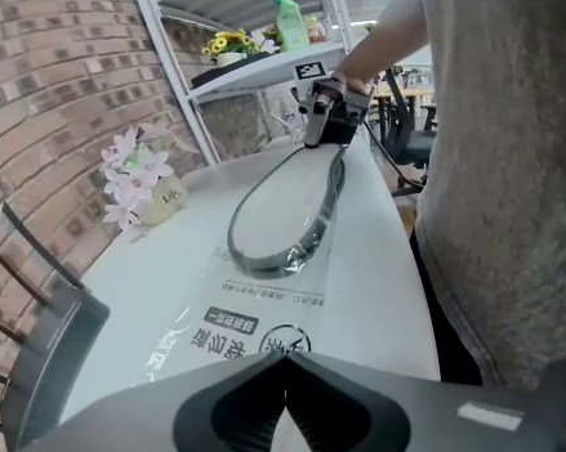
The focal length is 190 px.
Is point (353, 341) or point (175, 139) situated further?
point (175, 139)

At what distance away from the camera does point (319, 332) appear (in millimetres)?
127

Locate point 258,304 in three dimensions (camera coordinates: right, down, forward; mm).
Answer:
(-22, 69, 161)

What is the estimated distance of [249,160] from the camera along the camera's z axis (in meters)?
0.546

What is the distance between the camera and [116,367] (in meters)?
0.131

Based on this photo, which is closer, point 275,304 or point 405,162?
point 275,304

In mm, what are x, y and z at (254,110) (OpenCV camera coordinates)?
(-199, -834, 1306)

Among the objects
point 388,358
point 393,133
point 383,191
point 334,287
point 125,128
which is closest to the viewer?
point 388,358

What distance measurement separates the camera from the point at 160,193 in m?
0.361

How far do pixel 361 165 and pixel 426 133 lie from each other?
1.245 metres

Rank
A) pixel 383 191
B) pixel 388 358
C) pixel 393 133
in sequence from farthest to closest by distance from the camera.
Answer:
pixel 393 133, pixel 383 191, pixel 388 358

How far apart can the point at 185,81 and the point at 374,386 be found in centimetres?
89.3

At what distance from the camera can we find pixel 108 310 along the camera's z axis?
19.8cm

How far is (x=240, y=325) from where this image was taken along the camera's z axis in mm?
149

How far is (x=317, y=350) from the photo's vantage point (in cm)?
11.6

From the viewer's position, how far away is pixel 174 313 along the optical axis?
175 mm

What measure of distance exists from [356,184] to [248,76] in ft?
1.899

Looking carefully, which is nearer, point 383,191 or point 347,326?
point 347,326

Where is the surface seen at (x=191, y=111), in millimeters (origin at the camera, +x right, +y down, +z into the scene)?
(-332, -431, 640)

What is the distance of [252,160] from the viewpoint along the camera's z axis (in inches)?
21.17

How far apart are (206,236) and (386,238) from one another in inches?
9.27

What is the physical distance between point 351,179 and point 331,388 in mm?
288

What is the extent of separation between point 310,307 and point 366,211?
0.453ft
